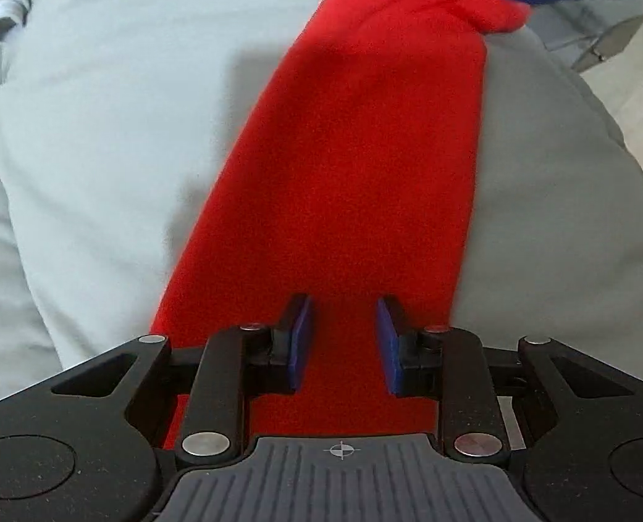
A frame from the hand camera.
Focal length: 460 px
So how far away from us is point (266, 343) in this picture? Give it in centimetres. Tell me briefly.
Answer: Close to 11.0 cm.
Quick one: point (238, 194) or point (153, 497), which is farther out from the camera? Answer in a sentence.
Answer: Point (238, 194), it's more distant.
Measure the straight-line distance from point (238, 194) to point (153, 497). Give it in centimetres. Tell me briefly.
Answer: About 12.1 cm, straight-line.
How much depth separates point (587, 386) from point (281, 166)? Give it in centimetres. Tell me briefly.
Answer: About 8.6 cm further away.
How far is point (228, 344) from where the picture was taken? Give it in centimetres. Answer in a sentence.
Answer: The camera is 9.9 cm from point (228, 344).
Distance of point (124, 80) from camera < 8.1 cm? True or false?
Answer: False.
How far off is point (266, 343) from point (228, 344)? Give it in centimetres. Tell me briefly.
Answer: Close to 1.3 cm.
